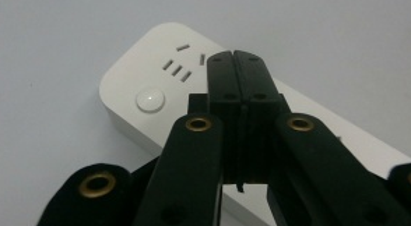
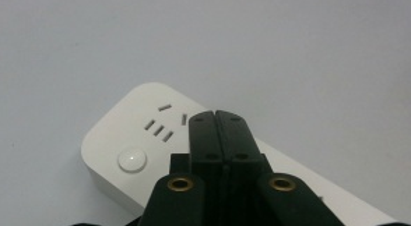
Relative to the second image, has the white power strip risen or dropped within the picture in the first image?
Risen.

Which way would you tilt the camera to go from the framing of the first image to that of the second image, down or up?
Up.

